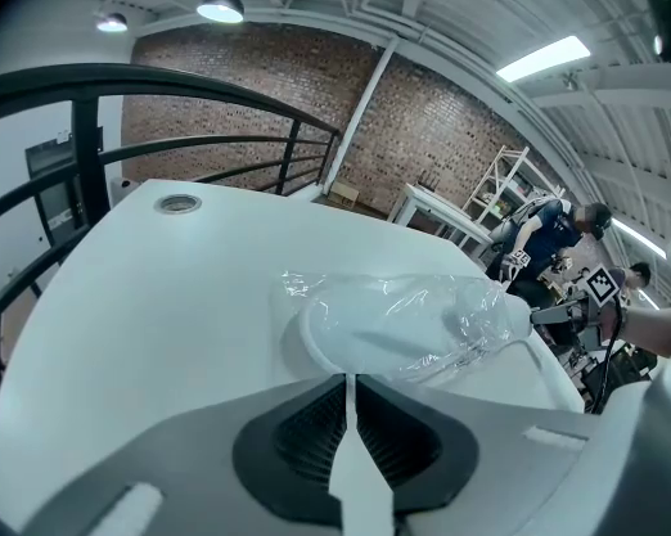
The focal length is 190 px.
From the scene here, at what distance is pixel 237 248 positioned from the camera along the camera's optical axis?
0.697 ft

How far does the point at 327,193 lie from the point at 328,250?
2.853m

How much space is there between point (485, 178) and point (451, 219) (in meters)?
1.949

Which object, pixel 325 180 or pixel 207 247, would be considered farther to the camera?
pixel 325 180

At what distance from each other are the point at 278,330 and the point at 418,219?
10.893 ft

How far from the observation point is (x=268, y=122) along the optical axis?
2.575m

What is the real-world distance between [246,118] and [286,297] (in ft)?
11.900

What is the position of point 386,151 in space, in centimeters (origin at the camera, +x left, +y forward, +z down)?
(-71.9, 259.3, -173.1)

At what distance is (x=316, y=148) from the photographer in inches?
107.76

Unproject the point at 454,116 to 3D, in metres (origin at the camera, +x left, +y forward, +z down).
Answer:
(-1.638, 2.117, -2.206)

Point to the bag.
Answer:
(415, 321)

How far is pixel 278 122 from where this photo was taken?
8.436 ft

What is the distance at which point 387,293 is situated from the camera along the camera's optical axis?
0.233 meters

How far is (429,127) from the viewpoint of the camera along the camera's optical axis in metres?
2.291

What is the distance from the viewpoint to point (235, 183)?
3.140 m

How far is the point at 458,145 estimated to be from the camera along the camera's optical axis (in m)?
2.322

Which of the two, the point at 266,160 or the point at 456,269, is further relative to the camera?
the point at 266,160
